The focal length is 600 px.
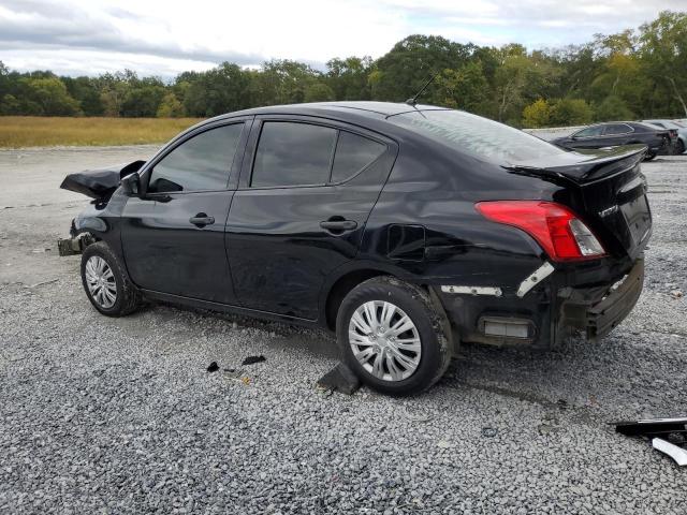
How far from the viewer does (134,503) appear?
280cm

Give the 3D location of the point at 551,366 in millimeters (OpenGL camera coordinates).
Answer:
(1376, -722, -4004)

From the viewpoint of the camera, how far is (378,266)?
3.55 m

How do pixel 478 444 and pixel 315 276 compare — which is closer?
pixel 478 444

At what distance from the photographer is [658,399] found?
138 inches

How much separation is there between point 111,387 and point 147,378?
241mm

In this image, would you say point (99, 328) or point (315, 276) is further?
point (99, 328)

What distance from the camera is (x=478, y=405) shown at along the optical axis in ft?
11.7

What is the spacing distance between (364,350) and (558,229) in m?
1.34

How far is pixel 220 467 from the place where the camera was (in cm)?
305

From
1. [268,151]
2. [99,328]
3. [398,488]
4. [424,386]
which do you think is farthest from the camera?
[99,328]

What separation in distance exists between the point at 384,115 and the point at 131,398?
2.42 meters

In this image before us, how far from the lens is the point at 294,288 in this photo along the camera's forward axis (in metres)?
3.98

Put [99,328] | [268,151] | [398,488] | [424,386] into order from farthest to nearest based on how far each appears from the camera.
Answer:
[99,328] → [268,151] → [424,386] → [398,488]

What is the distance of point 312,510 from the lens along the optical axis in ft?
8.88

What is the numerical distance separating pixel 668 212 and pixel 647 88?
80658mm

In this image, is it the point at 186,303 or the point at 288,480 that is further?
the point at 186,303

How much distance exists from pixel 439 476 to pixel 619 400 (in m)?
1.32

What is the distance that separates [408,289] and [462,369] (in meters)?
0.89

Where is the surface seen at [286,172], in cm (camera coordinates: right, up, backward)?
(-39, 57, -406)

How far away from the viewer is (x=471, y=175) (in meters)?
3.34

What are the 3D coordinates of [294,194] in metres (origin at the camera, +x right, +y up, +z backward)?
(-0.32, 0.41, -3.94)

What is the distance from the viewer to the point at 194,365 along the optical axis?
4.29 m
